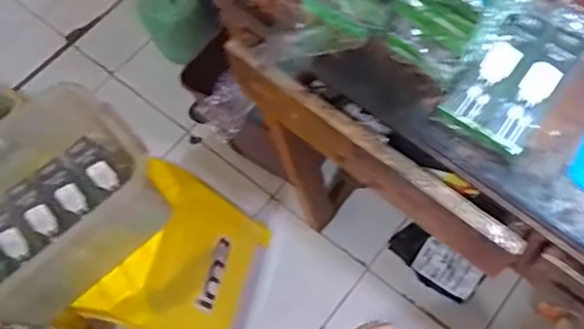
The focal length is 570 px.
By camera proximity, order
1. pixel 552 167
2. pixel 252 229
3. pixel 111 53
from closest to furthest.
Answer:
pixel 552 167 < pixel 252 229 < pixel 111 53

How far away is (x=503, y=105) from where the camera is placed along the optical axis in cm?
55.4

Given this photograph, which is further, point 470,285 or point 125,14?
point 125,14

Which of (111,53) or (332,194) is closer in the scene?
(332,194)

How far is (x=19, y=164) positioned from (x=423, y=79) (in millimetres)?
598

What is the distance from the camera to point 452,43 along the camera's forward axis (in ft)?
1.785

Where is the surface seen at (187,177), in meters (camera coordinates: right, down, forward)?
(-0.160, 0.021, 0.947)

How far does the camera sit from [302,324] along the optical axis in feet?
4.247

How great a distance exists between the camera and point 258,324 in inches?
52.16

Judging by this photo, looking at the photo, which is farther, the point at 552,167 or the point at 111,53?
the point at 111,53

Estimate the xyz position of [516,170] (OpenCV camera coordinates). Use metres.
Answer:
(0.225, 0.006, 0.545)

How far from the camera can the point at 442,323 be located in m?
1.205

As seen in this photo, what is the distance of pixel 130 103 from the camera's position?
5.200 feet

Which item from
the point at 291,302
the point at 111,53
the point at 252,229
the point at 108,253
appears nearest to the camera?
the point at 108,253

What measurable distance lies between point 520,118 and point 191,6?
3.475ft

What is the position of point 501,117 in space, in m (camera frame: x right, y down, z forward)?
(0.210, -0.047, 0.547)

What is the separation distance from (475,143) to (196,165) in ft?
3.224

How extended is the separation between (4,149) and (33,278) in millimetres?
198

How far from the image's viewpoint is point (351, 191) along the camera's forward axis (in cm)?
132.2

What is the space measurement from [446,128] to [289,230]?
814 millimetres

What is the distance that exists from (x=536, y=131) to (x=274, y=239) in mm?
874

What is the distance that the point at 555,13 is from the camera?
583 mm

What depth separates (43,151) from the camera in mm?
895
